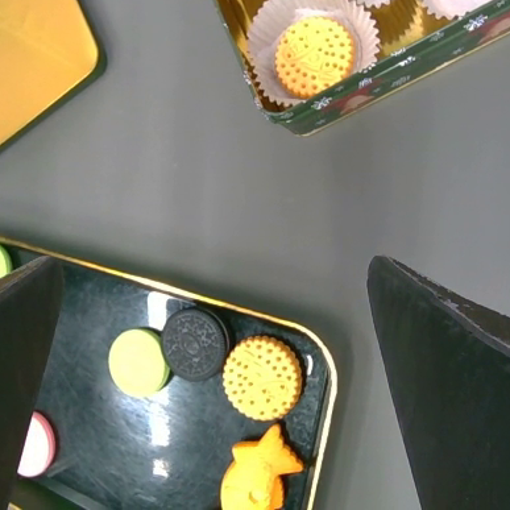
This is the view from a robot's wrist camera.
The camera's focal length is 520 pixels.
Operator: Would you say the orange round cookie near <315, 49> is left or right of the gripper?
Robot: It's right for the orange round cookie near <315, 49>.
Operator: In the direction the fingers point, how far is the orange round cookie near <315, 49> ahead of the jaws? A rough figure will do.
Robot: Around 18 centimetres forward.
